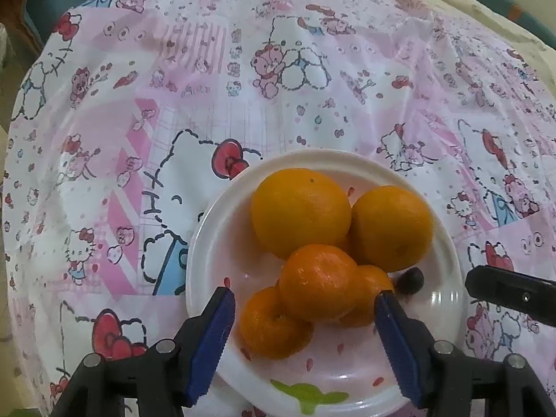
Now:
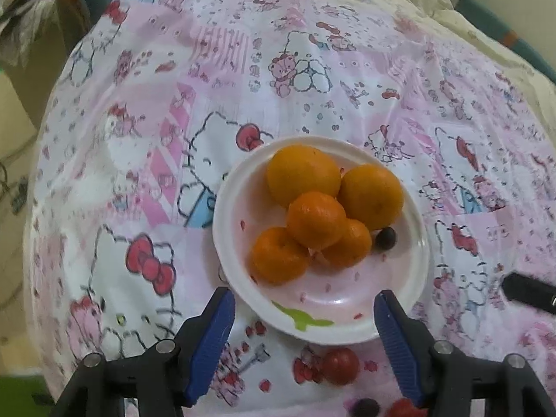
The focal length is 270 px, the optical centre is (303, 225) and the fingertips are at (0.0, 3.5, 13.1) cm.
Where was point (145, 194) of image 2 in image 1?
[103, 258]
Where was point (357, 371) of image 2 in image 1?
out of view
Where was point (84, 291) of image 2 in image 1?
[59, 372]
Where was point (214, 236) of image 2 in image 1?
[188, 309]
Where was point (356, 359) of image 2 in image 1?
out of view
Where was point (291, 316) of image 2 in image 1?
[295, 396]
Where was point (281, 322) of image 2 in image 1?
[283, 408]
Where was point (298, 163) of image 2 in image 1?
[290, 199]
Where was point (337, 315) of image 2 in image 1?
[353, 385]
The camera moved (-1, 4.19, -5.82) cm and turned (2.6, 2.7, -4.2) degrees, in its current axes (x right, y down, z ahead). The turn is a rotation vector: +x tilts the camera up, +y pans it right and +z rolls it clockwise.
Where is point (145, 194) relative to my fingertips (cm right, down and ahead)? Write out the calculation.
Same point in image 1: (103, 258)
Lens distortion: too large to triangulate
Depth by eye ≈ 18.9 cm
Right of the camera ≈ -12.7 cm
Down from the camera ≈ -2.5 cm
Offset = (right, down, depth) − fingertips = (-12.7, -2.5, 18.9) − (0.0, 3.5, 13.1) = (-12.7, -6.0, 5.8) cm
Between the fingers? no
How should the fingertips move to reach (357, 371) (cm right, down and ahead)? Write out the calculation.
Same point in image 1: out of view, so can't triangulate
Depth by eye ≈ 18.3 cm
Right of the camera ≈ 4.1 cm
Down from the camera ≈ 11.3 cm
Offset = (right, down, depth) − fingertips = (4.1, 11.3, 18.3) − (0.0, 3.5, 13.1) = (4.1, 7.8, 5.2) cm
Between the fingers? no
